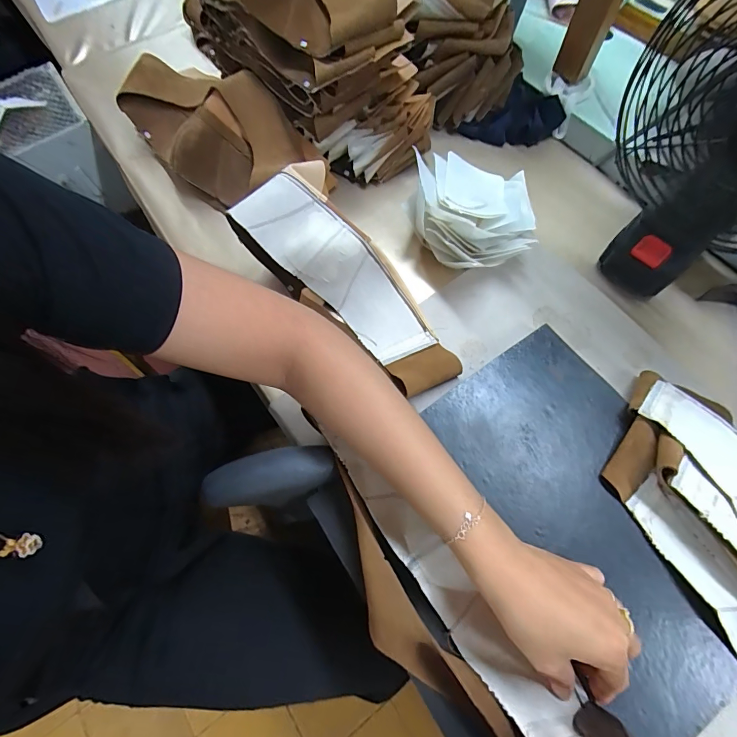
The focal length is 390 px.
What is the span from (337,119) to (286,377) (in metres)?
0.350

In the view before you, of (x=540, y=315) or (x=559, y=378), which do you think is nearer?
(x=559, y=378)

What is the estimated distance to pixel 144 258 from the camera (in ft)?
0.713

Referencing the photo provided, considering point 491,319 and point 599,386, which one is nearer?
point 599,386

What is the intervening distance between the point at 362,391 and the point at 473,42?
1.595 feet

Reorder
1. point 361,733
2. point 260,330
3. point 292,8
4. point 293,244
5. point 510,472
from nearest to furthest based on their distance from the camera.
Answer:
point 260,330
point 510,472
point 293,244
point 292,8
point 361,733

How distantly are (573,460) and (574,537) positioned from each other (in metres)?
0.067

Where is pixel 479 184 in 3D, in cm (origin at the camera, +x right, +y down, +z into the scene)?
(13.0, -21.6, 45.4)

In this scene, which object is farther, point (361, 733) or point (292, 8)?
point (361, 733)

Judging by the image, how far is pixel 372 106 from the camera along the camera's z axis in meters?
0.464

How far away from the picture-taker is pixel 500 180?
0.452 m

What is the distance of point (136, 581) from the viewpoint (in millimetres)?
428

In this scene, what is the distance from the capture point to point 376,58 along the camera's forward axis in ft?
1.316

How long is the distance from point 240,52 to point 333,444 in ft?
1.765

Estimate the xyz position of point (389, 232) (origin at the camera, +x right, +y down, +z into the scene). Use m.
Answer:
(0.026, -0.172, 0.490)

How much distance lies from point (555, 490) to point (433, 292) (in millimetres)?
247

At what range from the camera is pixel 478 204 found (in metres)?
0.451

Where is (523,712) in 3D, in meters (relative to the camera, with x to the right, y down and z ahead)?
(0.107, 0.238, 0.267)

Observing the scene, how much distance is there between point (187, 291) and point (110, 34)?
2.528 ft

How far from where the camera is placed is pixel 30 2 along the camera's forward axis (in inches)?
27.86

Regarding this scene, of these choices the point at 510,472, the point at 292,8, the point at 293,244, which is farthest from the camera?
the point at 292,8

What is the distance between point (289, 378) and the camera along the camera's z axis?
0.292m

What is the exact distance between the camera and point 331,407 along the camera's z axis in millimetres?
287
